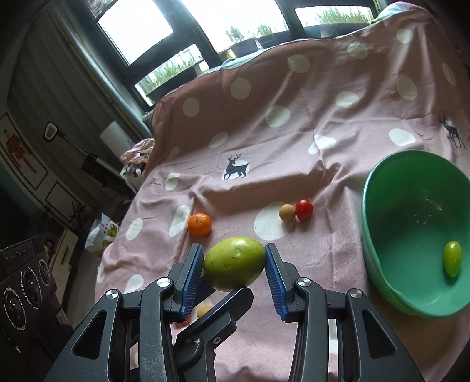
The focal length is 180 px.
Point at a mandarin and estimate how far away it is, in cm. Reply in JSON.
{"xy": [200, 225], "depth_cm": 30.2}
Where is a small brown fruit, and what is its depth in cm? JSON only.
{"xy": [286, 212], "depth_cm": 25.7}
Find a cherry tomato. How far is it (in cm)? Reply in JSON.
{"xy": [304, 209], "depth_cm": 24.4}
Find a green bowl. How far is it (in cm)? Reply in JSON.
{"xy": [379, 264], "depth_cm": 10.5}
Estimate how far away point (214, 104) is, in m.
0.521
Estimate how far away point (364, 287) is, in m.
0.132
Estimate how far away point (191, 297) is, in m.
0.079
